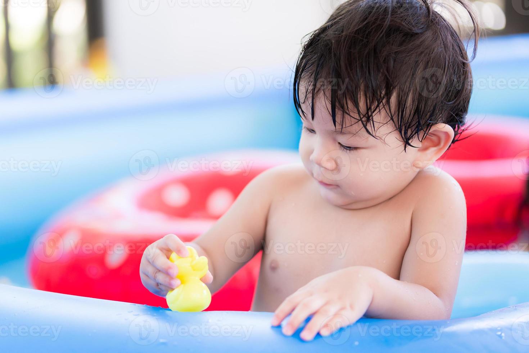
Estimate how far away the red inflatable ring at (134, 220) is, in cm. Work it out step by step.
Edges: (32, 244), (260, 261)
Physical size: about 29.7 cm
Size in the image = sqrt((260 - 32)^2 + (261 - 244)^2) = 229 px
Focal length: about 1250 px
Distance = focal length * physical size / size in the image = 1250 * 29.7 / 229 = 162.1 cm
